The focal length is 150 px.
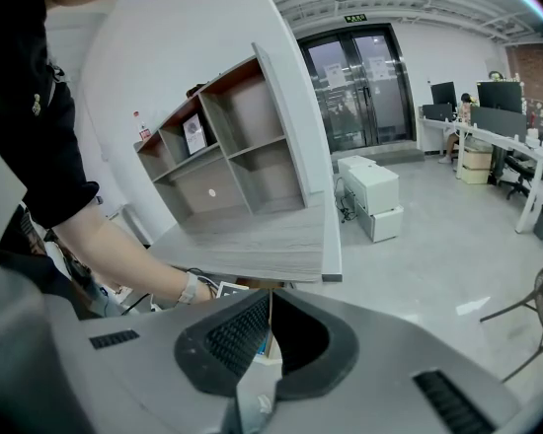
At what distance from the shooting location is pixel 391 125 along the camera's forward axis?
7.495ft

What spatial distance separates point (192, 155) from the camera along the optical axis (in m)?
0.688

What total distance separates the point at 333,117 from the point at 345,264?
2.878 meters

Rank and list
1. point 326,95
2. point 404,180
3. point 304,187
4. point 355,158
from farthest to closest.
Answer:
point 326,95, point 404,180, point 355,158, point 304,187

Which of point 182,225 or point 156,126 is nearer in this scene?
point 156,126

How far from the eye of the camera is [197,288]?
0.301 m

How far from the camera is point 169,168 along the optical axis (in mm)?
852

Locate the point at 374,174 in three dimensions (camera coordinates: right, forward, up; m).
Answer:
(0.827, 1.040, 0.343)

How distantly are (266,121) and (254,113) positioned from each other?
2.45 inches

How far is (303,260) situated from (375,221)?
1.001 meters

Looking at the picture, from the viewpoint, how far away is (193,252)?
1.925 ft

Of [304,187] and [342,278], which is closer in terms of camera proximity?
[304,187]

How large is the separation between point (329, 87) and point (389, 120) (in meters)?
1.386

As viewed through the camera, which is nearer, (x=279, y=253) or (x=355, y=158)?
(x=279, y=253)

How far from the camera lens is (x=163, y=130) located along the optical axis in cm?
58.0

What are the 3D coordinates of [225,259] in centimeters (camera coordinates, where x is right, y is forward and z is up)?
(-15.2, 47.4, -14.3)

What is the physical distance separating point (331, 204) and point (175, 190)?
1.011m

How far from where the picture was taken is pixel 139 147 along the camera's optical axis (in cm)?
66.2

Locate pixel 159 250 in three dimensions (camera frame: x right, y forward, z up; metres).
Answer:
(-0.643, 0.727, -0.191)

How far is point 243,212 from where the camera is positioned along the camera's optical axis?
0.740 metres

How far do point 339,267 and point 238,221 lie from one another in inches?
29.81

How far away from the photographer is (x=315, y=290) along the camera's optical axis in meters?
1.021

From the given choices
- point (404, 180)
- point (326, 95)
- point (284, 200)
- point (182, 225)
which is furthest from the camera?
point (326, 95)
